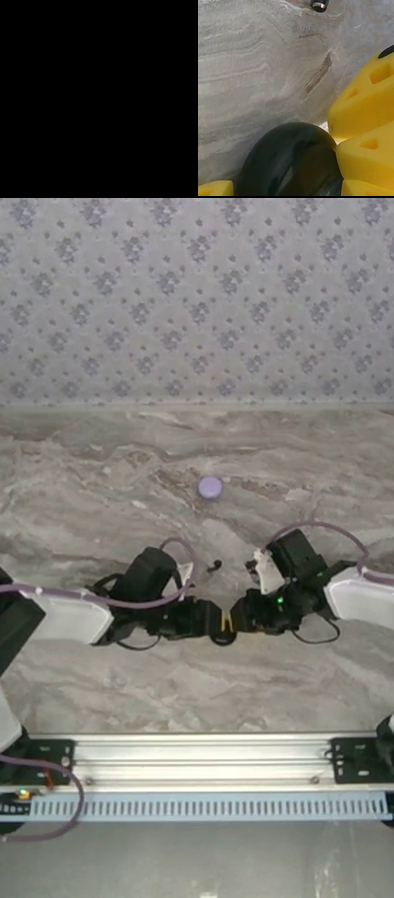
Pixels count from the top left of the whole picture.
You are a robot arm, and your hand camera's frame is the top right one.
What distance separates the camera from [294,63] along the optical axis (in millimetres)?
117

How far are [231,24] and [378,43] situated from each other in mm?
101

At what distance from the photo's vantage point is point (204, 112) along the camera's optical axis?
3.52 inches

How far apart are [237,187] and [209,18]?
0.169 ft

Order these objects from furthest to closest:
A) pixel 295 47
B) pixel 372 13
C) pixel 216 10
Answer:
pixel 372 13 > pixel 295 47 > pixel 216 10

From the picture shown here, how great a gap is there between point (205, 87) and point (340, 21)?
75mm

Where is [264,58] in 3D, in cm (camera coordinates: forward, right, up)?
(10.5, -1.1, 1.4)

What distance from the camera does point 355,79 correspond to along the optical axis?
130 mm

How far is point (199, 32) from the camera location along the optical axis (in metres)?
0.09

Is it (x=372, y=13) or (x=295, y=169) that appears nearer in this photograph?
(x=295, y=169)

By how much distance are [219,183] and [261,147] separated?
0.02 metres

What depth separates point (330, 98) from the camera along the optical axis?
0.14 meters

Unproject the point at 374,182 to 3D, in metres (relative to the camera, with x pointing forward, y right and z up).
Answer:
(0.097, 0.025, -0.027)

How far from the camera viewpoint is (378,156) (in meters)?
0.09

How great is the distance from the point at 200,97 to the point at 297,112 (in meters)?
0.04

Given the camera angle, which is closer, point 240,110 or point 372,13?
point 240,110

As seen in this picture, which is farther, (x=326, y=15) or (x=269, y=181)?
(x=326, y=15)

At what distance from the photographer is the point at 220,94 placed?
0.305 feet

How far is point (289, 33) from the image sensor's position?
0.371 feet

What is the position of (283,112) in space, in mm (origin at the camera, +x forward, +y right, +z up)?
(116, -5, -6)

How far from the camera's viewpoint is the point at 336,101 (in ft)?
0.41

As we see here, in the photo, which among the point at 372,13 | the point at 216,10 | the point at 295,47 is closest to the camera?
the point at 216,10

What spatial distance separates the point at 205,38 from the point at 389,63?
3.02 inches
